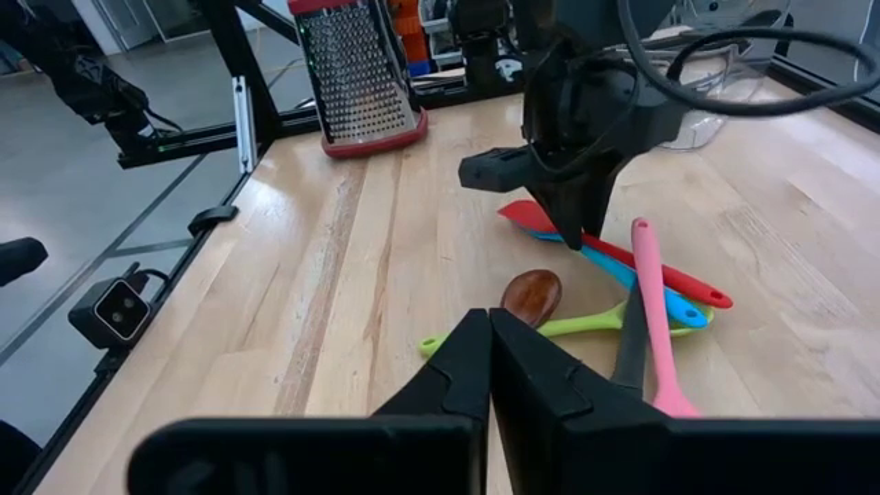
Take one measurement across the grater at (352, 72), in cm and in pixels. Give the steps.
Physical span ≈ 12.8 cm
Opposite edges: (311, 82), (404, 60)
Apparent span = sqrt((404 - 311)^2 + (82 - 60)^2) = 96 px
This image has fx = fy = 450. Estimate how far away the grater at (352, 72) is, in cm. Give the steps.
Distance = focal length * physical span / apparent span = 450 * 12.8 / 96 = 60.0 cm
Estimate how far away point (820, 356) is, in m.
0.268
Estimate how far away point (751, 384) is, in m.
0.263
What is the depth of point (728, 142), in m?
0.476
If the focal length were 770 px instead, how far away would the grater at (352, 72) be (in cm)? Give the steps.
Distance = focal length * physical span / apparent span = 770 * 12.8 / 96 = 102.7 cm
